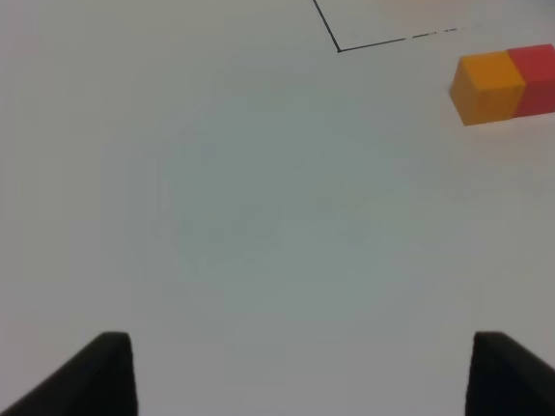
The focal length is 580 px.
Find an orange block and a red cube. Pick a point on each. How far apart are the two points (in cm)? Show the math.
Orange block: at (488, 86), depth ≈ 43.2 cm
Red cube: at (543, 69), depth ≈ 43.8 cm
Offset across the image ≈ 4.5 cm
Depth offset = 43.8 − 43.2 = 0.6 cm
Straight-line distance = √(offset across the image² + depth offset²) = √(4.5² + 0.6²) = 4.5 cm
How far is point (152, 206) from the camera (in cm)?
40.8
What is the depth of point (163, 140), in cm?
44.8
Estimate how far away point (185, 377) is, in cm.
33.0
